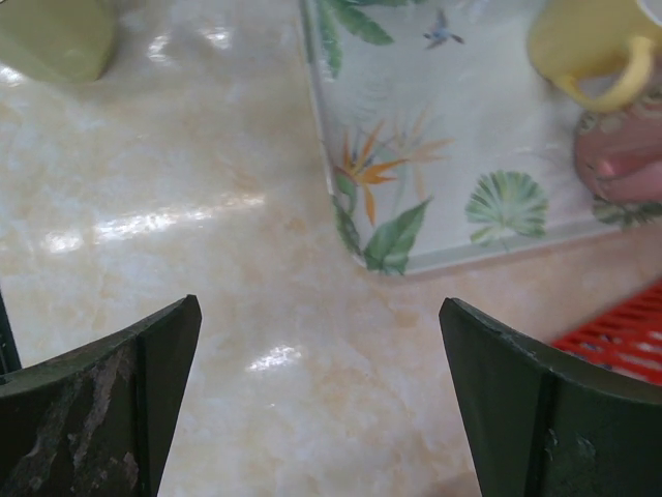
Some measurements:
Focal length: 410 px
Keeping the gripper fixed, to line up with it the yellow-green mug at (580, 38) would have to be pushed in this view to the left.
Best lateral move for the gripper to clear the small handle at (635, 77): left.
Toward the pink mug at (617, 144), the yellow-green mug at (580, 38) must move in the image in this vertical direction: down.
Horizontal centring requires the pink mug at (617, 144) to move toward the left.
